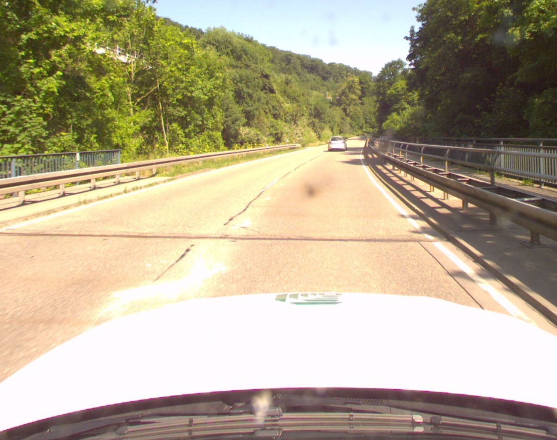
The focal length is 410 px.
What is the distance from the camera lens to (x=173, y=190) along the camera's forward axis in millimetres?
12227

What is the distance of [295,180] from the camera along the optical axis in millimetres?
14356

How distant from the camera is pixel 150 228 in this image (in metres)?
7.33

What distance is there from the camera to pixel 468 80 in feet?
79.3

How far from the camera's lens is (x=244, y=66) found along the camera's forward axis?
55.9 metres

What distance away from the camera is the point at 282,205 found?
9.42 meters

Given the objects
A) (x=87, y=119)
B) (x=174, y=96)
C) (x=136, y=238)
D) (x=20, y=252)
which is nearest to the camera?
(x=20, y=252)

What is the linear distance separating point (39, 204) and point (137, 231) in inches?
137

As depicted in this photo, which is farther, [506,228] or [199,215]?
[199,215]

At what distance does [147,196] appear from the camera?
11.0m

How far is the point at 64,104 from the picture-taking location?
44.5 feet

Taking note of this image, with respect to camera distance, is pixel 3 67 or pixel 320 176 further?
pixel 320 176

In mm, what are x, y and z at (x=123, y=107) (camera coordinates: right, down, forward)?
(-6468, -4629, 17097)

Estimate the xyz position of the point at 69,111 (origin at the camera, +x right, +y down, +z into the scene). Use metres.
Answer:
(-7.05, -3.63, 13.97)

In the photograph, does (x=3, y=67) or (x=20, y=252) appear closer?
(x=20, y=252)

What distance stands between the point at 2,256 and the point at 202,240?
248 cm

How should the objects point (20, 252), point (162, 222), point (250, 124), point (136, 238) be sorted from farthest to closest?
point (250, 124) → point (162, 222) → point (136, 238) → point (20, 252)

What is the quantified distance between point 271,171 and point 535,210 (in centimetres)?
1417

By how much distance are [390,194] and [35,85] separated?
10.9 m

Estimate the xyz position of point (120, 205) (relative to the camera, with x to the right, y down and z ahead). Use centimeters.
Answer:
(-356, -38, 973)

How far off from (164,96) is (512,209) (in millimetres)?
22211

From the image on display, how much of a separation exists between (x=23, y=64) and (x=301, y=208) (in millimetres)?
9765

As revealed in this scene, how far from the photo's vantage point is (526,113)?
1894 centimetres
